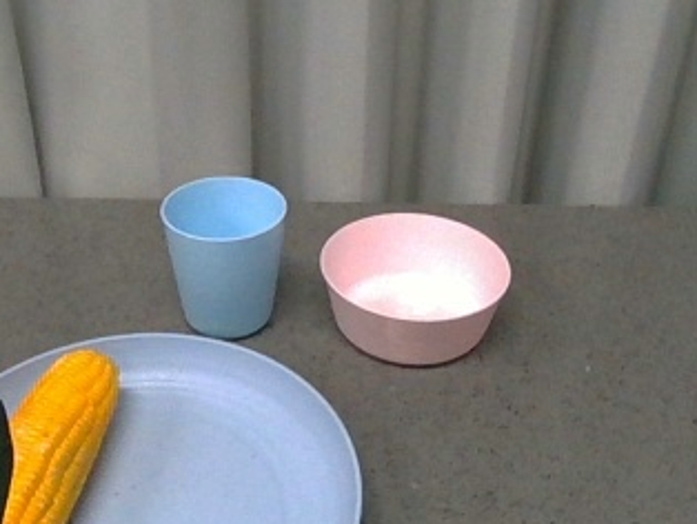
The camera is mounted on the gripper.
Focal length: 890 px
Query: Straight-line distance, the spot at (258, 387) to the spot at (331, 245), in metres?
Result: Looks like 0.125 metres.
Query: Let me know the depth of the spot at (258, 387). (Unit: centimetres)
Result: Roughly 49.7 centimetres.
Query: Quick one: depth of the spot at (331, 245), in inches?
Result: Somewhere near 23.0 inches.
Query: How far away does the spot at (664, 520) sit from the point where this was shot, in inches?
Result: Roughly 18.0 inches from the viewpoint.
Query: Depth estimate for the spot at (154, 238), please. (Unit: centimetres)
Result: It's about 66.5 centimetres away.
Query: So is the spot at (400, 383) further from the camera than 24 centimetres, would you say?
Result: yes
